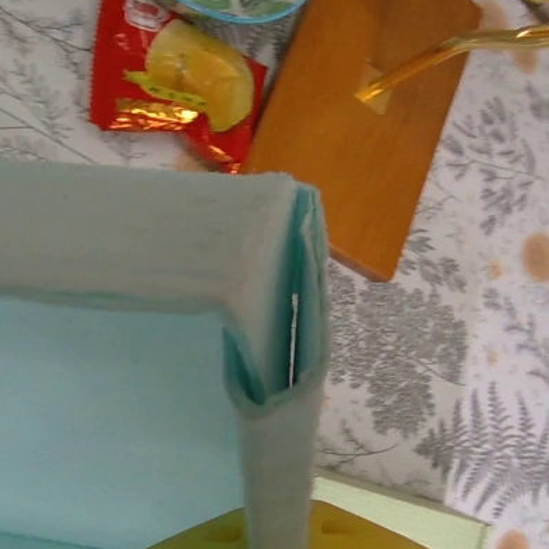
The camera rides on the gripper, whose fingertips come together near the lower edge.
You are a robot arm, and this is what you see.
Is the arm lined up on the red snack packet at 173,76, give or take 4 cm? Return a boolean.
False
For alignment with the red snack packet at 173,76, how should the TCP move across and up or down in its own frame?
Left 4.8 cm, up 7.0 cm
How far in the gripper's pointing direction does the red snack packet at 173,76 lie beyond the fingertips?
24.0 cm
